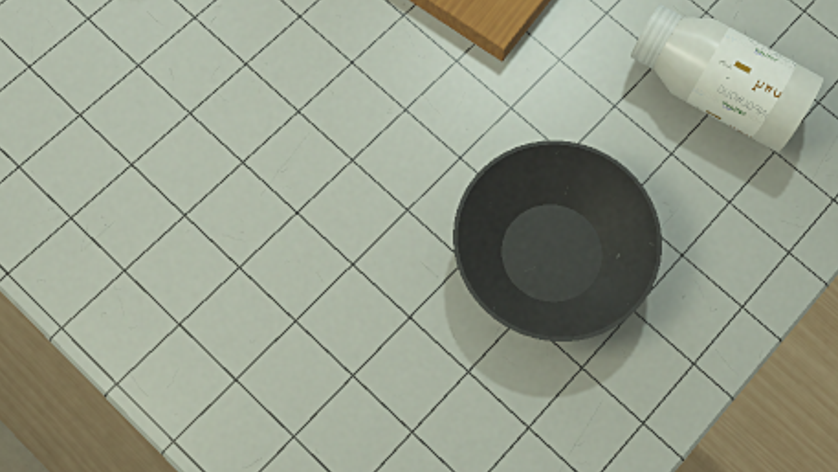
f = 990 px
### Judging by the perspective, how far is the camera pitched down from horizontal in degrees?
73°.

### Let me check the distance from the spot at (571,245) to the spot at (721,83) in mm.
107 mm.

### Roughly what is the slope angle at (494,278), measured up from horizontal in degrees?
44°.

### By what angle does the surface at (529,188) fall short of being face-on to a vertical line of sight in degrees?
43°.

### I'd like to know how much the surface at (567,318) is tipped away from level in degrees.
45°.

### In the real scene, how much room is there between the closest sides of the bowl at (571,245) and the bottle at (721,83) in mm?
53 mm.

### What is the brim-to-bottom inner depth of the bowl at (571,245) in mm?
24 mm.

